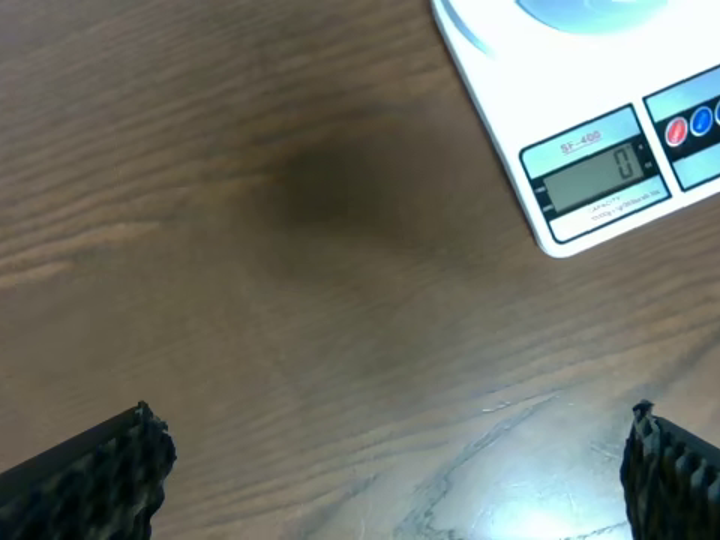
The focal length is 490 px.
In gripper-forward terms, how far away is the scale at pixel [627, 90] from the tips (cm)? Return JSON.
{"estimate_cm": 20.5}
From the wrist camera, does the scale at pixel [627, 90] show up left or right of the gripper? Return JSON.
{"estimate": "right"}
